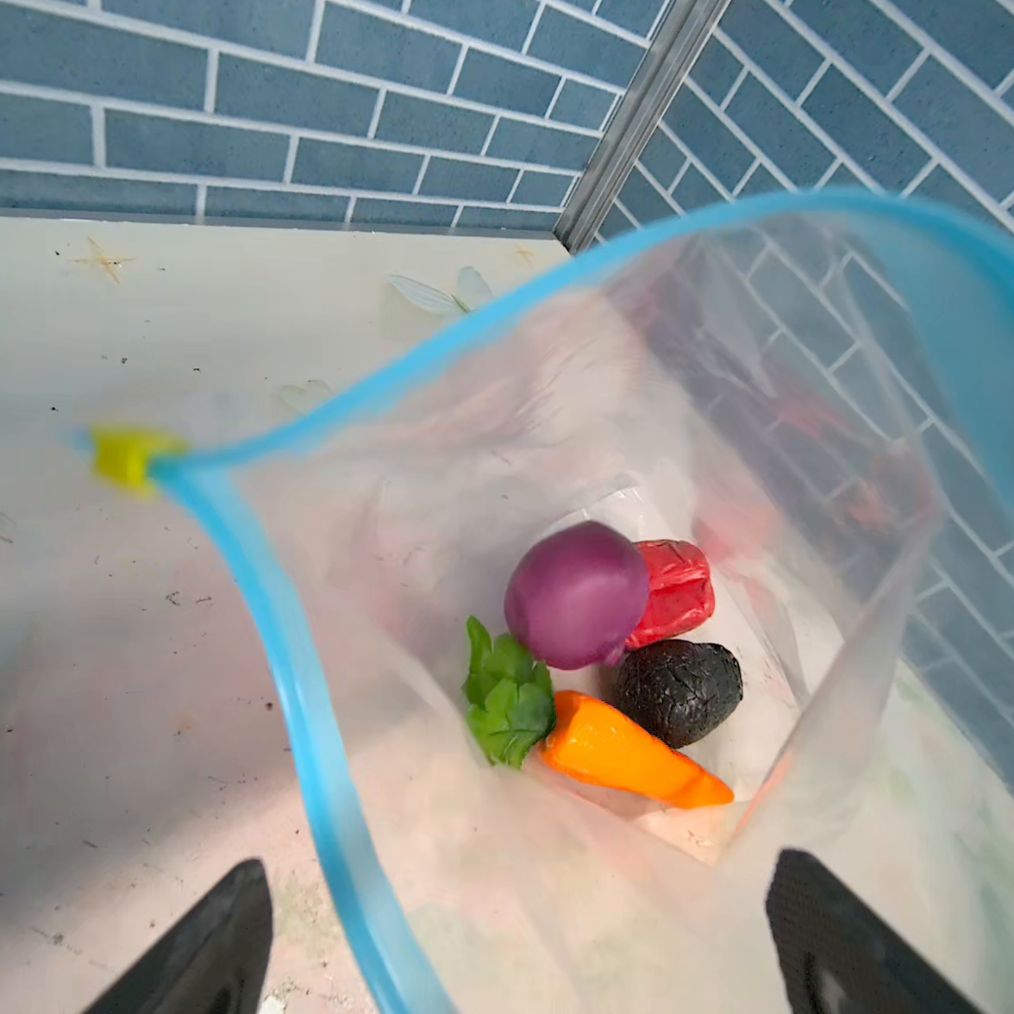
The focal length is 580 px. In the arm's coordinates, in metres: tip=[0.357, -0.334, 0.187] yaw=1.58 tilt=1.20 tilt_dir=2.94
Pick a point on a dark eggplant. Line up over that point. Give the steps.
Dark eggplant: pixel (681, 690)
Where the gripper would land: (289, 977)
Error right in the image ~ 0.163 m
Error up in the image ~ 0.118 m
Image right, in the arm's axes = (cos(yaw), sin(yaw)) = (cos(1.58), sin(1.58)) = (-0.009, 1.000)
Image up, in the arm's axes = (-sin(yaw), cos(yaw)) = (-1.000, -0.009)
Move = error right * image right + error up * image up = 0.163 * (-0.009, 1.000) + 0.118 * (-1.000, -0.009) = (-0.119, 0.162) m
Target = tip + move = (0.357, -0.334) + (-0.119, 0.162) = (0.238, -0.172) m
Distance to move = sqrt((-0.119)**2 + 0.162**2) = 0.201 m
Lined up already (within 0.02 m)? 0.201 >= 0.02, so no
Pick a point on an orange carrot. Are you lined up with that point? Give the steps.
Orange carrot: pixel (622, 754)
Where the gripper would land: (289, 977)
Error right in the image ~ 0.125 m
Error up in the image ~ 0.082 m
Image right, in the arm's axes = (cos(yaw), sin(yaw)) = (cos(1.58), sin(1.58)) = (-0.009, 1.000)
Image up, in the arm's axes = (-sin(yaw), cos(yaw)) = (-1.000, -0.009)
Move = error right * image right + error up * image up = 0.125 * (-0.009, 1.000) + 0.082 * (-1.000, -0.009) = (-0.083, 0.124) m
Target = tip + move = (0.357, -0.334) + (-0.083, 0.124) = (0.274, -0.210) m
Distance to move = sqrt((-0.083)**2 + 0.124**2) = 0.149 m
Lined up (within 0.02 m)? 0.149 >= 0.02, so no
